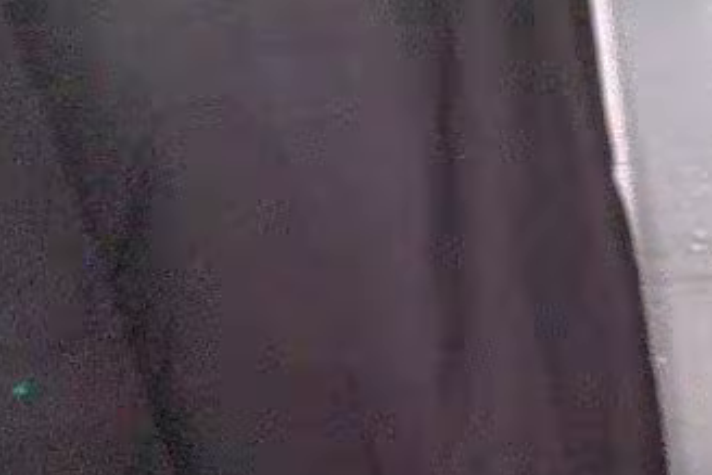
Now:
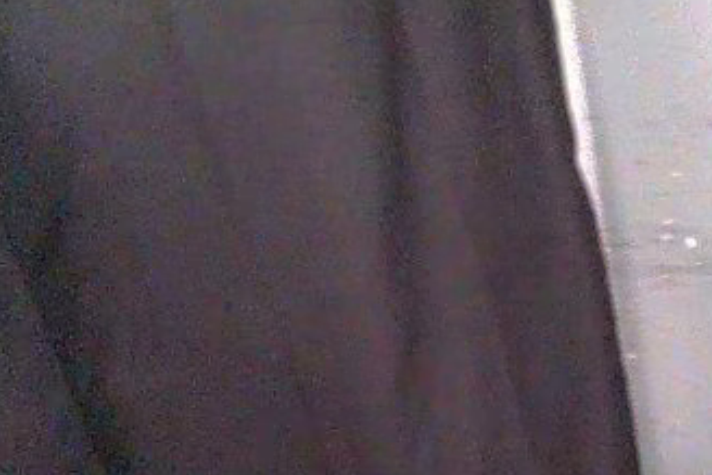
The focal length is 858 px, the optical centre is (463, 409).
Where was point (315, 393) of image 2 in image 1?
[365, 387]
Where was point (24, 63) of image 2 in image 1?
[113, 77]
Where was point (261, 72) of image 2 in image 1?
[325, 87]
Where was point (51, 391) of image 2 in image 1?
[125, 378]
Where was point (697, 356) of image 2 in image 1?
out of view
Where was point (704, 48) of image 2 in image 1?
out of view
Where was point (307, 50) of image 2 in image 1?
[367, 68]
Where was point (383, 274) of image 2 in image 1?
[431, 276]
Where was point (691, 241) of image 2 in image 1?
out of view
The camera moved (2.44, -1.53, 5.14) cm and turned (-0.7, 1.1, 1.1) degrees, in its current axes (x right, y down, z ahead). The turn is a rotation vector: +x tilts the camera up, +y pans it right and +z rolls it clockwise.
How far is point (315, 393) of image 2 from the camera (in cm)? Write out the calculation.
In image 1: (365, 387)
Lens distortion: small
Without the rotation = (365, 387) rotated by (0.7, -1.1, -1.1) degrees = (348, 378)
Shift in x = 348 - 315 = 33 px
Pixels from centre = 348 - 463 = -115 px
Depth = (focal length · move right - pixels from centre · move ahead) / shift = (858 · 2.44 - (-115) · 5.14) / 33 = (2093.52 - (-591.1)) / 33 = 2684.62 / 33 = 81.4 cm
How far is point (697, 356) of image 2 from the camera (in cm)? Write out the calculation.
In image 1: out of view, so can't triangulate
Estimated depth ≈ 78.9 cm
